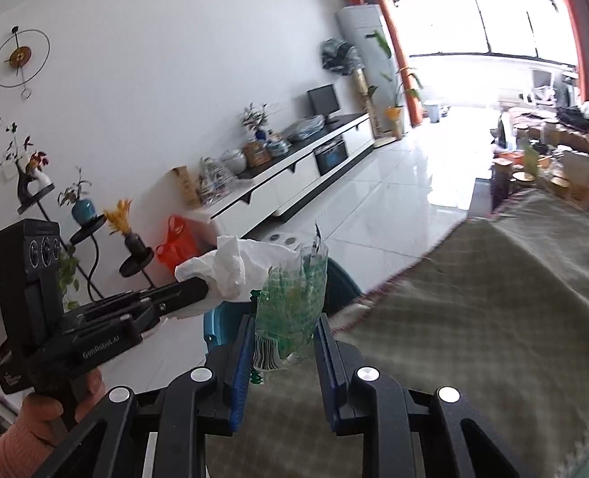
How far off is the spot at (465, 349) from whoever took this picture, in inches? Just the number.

5.9

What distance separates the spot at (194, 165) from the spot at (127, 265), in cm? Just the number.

79.0

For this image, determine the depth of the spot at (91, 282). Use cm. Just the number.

120.6

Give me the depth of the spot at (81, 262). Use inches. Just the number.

47.1

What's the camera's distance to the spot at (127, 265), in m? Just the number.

1.358

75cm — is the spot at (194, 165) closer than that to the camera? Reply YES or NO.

NO

